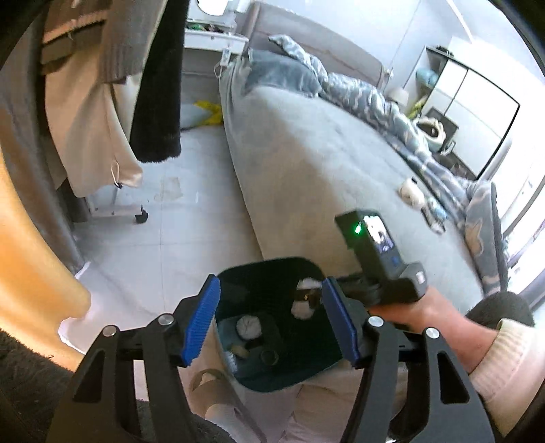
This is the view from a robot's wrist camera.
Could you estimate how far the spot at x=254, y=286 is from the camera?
18in
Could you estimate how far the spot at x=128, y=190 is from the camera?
28in
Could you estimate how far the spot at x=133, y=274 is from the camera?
21in
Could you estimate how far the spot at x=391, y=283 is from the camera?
6in
